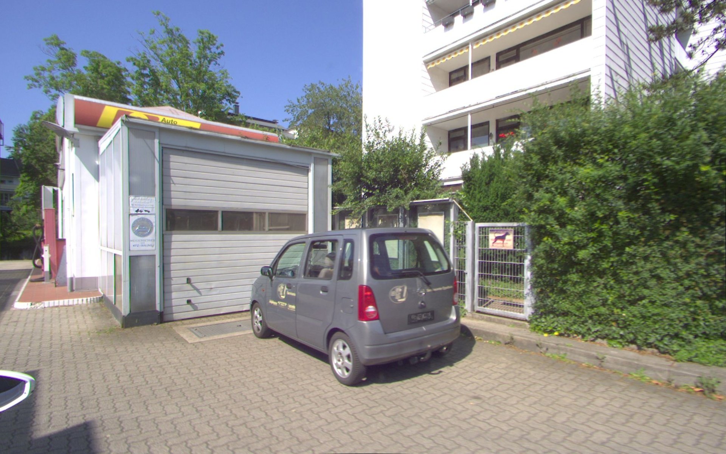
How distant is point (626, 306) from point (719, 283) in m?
0.89

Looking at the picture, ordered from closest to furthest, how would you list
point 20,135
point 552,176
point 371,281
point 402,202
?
point 371,281
point 552,176
point 402,202
point 20,135

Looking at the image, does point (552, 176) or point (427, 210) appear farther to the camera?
point (427, 210)

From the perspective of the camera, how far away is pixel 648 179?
3787 mm

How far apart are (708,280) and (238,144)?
742cm

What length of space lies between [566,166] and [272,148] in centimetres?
557

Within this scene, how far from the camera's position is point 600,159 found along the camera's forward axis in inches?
168

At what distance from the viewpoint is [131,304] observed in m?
6.23

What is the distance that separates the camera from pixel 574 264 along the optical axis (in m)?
4.90

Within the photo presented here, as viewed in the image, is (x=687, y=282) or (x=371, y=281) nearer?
(x=371, y=281)

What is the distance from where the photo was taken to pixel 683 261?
4055 mm

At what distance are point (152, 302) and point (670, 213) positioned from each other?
758 centimetres

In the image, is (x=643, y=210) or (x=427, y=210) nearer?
(x=643, y=210)

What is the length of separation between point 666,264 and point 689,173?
104cm

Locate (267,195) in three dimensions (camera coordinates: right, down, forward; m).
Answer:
(-2.03, -0.79, 7.89)

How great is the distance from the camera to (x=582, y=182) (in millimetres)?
4672

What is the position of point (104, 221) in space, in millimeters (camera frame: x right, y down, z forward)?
(-6280, -284, 9007)

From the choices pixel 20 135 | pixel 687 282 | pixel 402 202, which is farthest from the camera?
pixel 20 135

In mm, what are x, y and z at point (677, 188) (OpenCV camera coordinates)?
(3320, -460, 3922)

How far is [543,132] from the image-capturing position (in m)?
4.90

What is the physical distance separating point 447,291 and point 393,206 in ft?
8.98

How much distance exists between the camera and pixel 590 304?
4767 millimetres

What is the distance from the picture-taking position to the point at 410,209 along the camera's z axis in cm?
730
